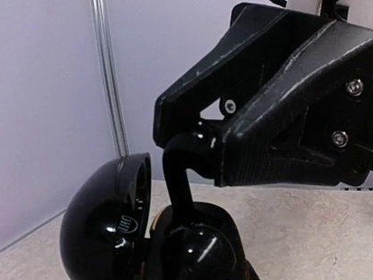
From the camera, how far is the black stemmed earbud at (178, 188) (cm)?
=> 8.9 centimeters.
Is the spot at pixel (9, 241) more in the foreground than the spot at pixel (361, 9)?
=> No.
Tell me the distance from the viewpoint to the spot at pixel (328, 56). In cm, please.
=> 9.2 centimeters.
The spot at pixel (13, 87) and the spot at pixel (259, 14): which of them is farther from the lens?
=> The spot at pixel (13, 87).
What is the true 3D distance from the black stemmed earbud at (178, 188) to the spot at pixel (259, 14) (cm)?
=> 8.6 centimeters.
